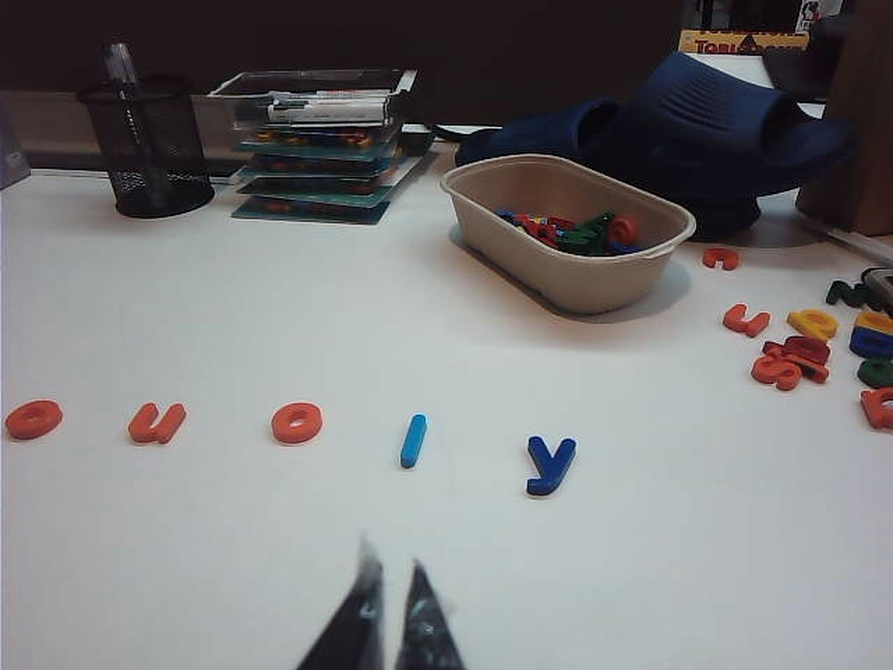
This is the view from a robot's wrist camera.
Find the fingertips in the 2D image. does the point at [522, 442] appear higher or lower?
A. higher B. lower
A
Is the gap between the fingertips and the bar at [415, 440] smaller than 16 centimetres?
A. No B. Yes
A
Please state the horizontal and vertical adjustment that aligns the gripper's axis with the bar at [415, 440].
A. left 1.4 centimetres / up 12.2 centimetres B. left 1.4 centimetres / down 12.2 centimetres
B
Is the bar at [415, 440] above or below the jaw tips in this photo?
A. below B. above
B
